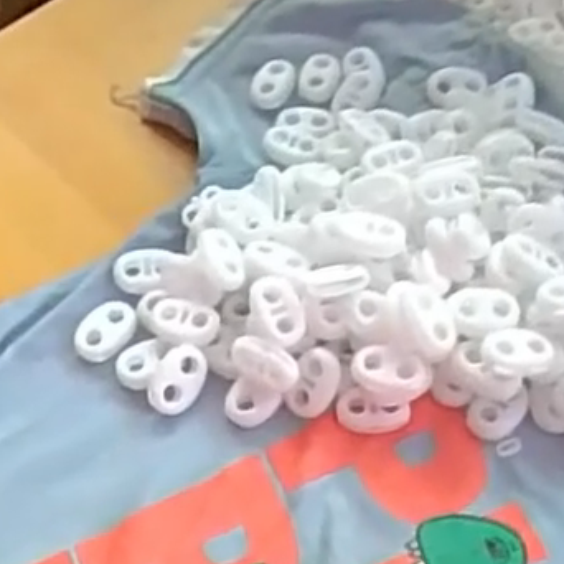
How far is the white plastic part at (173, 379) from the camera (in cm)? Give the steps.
Endpoints: (194, 346), (161, 414)
Actual span: about 2.4 cm
Span in pixels = sqrt((194 - 161)^2 + (414 - 346)^2) = 76 px
Focal length: about 1010 px
Distance = focal length * actual span / span in pixels = 1010 * 2.4 / 76 = 31.9 cm
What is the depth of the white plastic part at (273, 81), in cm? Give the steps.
Endpoints: (272, 59), (272, 109)
Actual span: about 1.9 cm
Span in pixels = 109 - 59 = 50 px
Distance = focal length * actual span / span in pixels = 1010 * 1.9 / 50 = 38.4 cm
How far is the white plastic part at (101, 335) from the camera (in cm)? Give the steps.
Endpoints: (131, 305), (80, 356)
Actual span: about 2.3 cm
Span in pixels = sqrt((131 - 80)^2 + (356 - 305)^2) = 72 px
Distance = focal length * actual span / span in pixels = 1010 * 2.3 / 72 = 32.3 cm
